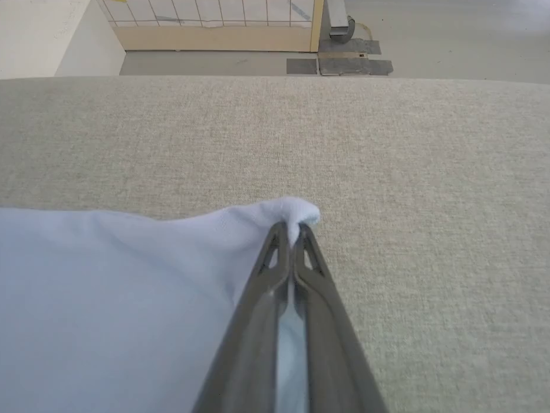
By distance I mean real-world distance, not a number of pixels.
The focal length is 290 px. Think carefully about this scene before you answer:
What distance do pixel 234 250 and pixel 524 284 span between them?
5.51 inches

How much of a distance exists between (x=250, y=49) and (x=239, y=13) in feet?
0.301

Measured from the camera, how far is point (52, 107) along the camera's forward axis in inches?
7.55

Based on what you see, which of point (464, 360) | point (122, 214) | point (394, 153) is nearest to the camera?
point (464, 360)

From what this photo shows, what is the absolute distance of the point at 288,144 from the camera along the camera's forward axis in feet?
0.571

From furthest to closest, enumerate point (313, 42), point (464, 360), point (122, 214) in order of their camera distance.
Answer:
point (313, 42) > point (122, 214) > point (464, 360)

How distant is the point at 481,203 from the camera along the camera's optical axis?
0.508ft

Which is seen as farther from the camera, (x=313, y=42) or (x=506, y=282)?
(x=313, y=42)

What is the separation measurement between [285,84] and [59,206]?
0.157 metres

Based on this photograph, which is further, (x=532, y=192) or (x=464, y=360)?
(x=532, y=192)

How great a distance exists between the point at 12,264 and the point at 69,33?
60.1cm

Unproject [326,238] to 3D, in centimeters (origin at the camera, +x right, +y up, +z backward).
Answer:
(2.6, -1.6, -14.6)

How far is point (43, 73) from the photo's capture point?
499 mm

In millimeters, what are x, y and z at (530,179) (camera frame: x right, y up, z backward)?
(148, 16, -162)

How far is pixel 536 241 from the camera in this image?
0.145 m

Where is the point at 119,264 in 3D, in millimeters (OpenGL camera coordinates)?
(-74, -28, -140)

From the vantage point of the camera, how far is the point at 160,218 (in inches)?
5.97

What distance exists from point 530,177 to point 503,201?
0.028 metres

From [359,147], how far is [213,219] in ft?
0.316

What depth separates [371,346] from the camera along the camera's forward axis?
0.125 meters

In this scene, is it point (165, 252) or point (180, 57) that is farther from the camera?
point (180, 57)

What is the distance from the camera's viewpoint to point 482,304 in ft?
0.432

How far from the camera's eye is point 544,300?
13.2 cm
